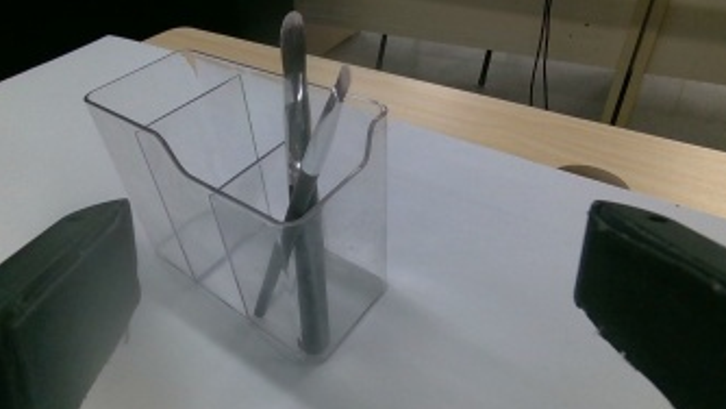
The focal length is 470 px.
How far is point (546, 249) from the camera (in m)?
0.242
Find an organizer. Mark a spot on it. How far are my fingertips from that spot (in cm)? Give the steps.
Where the fingertips would meet: at (351, 213), depth ~ 11.2 cm
Organizer: at (188, 116), depth ~ 20.8 cm
Ahead = object depth - fingertip depth = 20.8 - 11.2 = 9.6 cm
Right of the fingertips ~ -6.5 cm
Down from the fingertips ~ -3.7 cm
Distance = sqrt(ahead**2 + right**2 + down**2) = sqrt(9.6**2 + (-6.5)**2 + (-3.7)**2) = 12.2 cm
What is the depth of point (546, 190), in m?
0.277
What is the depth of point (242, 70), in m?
0.221
